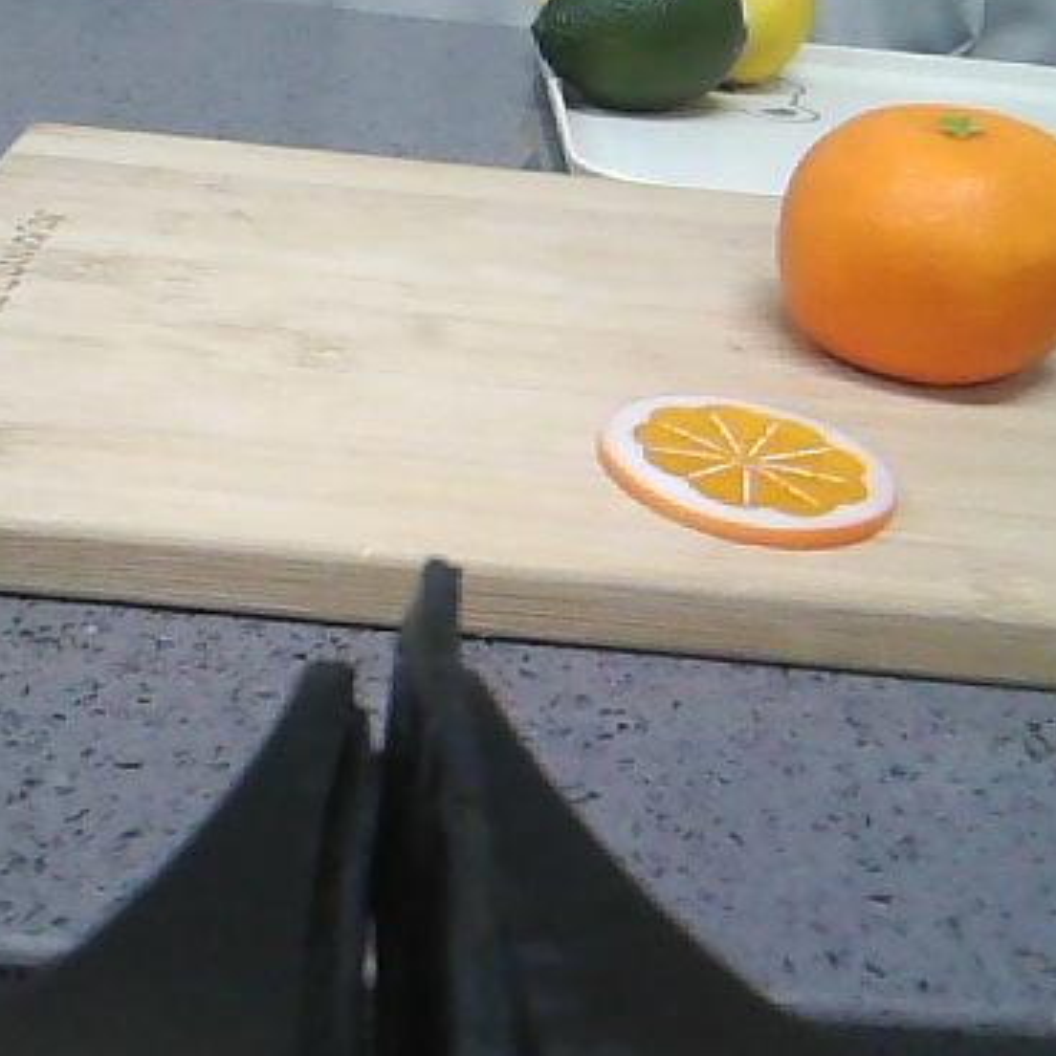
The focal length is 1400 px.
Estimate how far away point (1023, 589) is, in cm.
26.0
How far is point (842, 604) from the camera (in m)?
0.252
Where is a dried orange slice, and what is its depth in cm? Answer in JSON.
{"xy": [761, 474], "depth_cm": 28.0}
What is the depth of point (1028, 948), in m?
0.202
